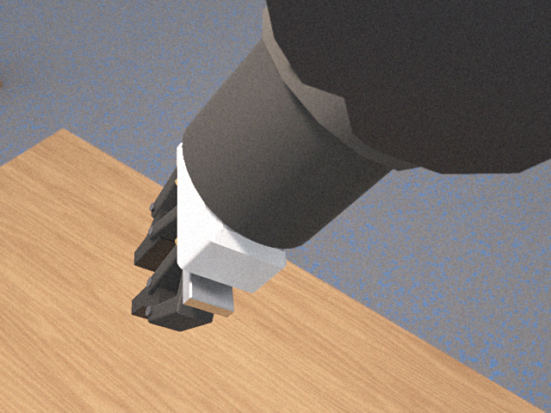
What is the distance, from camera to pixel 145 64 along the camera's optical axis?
8.182ft

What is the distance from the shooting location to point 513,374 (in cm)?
154.4

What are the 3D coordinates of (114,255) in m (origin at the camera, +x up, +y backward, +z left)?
(-0.055, -0.752, 0.179)

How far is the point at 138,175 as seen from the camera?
0.848m

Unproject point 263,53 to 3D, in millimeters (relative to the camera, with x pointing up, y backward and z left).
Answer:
(53, -232, 4)

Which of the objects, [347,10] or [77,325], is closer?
[347,10]

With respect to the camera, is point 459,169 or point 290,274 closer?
point 459,169

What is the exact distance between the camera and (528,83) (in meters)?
0.171

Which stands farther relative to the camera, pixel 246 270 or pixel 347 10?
pixel 246 270

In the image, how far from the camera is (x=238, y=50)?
100.41 inches

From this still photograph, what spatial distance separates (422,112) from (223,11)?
269.5 centimetres

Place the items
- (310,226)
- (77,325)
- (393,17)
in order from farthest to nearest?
1. (77,325)
2. (310,226)
3. (393,17)

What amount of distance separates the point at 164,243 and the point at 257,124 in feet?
0.371

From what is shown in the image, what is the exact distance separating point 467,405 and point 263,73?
0.482 meters

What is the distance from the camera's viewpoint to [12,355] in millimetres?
661

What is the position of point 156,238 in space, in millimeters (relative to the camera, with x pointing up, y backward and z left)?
(-15, -323, 57)

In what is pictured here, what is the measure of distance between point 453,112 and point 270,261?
106 millimetres

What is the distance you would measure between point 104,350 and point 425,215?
138.7cm

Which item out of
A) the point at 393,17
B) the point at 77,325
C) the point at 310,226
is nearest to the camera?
the point at 393,17

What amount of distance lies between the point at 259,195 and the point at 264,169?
0.037 ft

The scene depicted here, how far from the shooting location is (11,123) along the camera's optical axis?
88.61 inches

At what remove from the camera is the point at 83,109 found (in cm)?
229.9

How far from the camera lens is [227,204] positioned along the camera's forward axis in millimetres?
248
